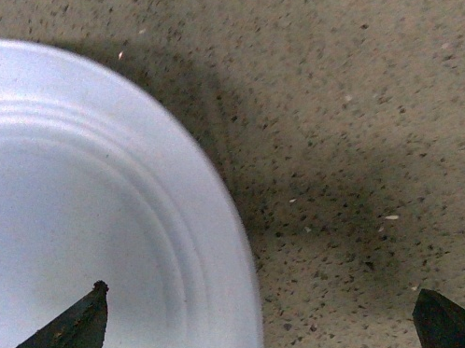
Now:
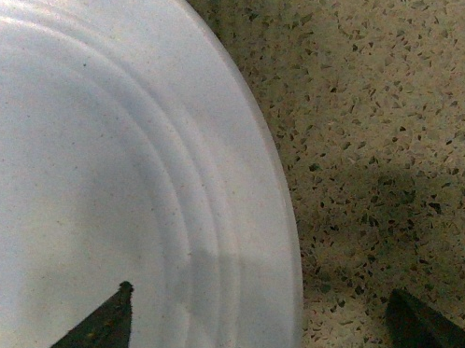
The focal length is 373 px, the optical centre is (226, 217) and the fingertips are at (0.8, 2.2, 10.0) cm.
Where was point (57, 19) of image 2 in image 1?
[88, 122]
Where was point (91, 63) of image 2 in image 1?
[112, 155]
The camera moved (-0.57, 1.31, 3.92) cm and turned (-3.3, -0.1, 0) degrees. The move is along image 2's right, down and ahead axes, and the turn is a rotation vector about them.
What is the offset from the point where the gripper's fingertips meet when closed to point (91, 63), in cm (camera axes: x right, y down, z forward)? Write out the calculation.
Same point in image 1: (112, 155)
Lens distortion: small
With the camera's turn undone = (112, 155) rotated by (3.3, 0.1, 0) degrees = (111, 133)
Disparity in y = 133 − 63 = 70 px
Pixels from centre = 133 − 217 = -84 px
Depth = (focal length × move down − pixels from centre × move ahead) ÷ disparity = (373 × 1.31 − (-84) × 3.92) ÷ 70 = (488.63 − (-329.28)) ÷ 70 = 817.91 ÷ 70 = 11.7 cm
Right of the camera = (x − centre x) × depth ÷ focal length = (91 − 226) × 11.7 ÷ 373 = -4.2 cm
Down from the camera = (y − centre y) × depth ÷ focal length = (63 − 217) × 11.7 ÷ 373 = -4.8 cm
From the fingertips = (right, down, depth) − fingertips = (-4.2, -4.8, 11.7) − (0.8, 2.2, 10.0) = (-5.0, -7.0, 1.7) cm
If I closed now, would that point be between the fingertips? no
